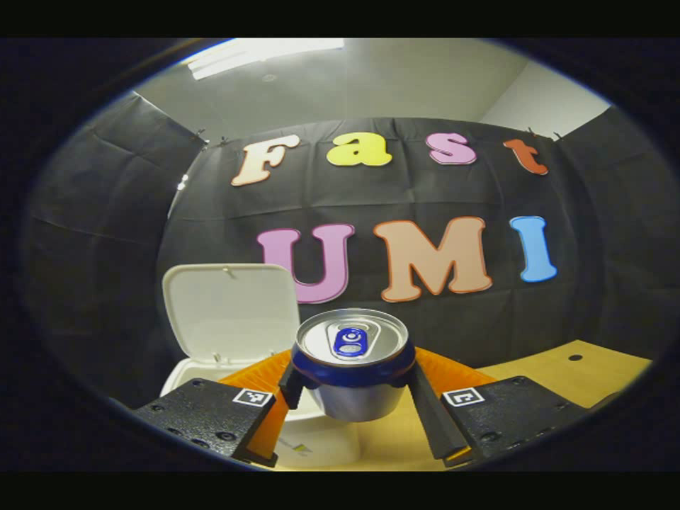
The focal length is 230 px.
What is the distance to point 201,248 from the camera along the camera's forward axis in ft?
2.372

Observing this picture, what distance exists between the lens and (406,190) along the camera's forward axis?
2.073 ft

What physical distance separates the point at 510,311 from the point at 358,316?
26.67 inches

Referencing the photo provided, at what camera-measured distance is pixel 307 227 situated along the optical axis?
67.4cm

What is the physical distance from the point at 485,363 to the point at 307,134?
3.830 ft

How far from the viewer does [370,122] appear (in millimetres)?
756

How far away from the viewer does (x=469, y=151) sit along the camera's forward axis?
635 mm

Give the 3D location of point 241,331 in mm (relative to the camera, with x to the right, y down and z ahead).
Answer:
(-143, 124, 284)

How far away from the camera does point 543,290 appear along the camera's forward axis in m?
0.505

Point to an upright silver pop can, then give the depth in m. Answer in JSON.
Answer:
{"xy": [353, 369], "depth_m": 0.091}

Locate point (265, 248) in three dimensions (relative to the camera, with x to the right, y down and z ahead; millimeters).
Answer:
(-240, -25, 696)

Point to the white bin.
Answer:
(323, 439)

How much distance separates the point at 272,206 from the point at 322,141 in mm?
348

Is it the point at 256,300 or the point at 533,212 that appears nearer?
the point at 256,300

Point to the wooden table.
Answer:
(542, 372)

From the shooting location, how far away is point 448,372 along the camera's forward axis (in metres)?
0.090

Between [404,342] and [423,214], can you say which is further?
[423,214]

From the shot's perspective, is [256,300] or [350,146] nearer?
[256,300]

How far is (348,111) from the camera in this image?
4.927 feet

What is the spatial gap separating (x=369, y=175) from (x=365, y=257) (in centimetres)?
30.2
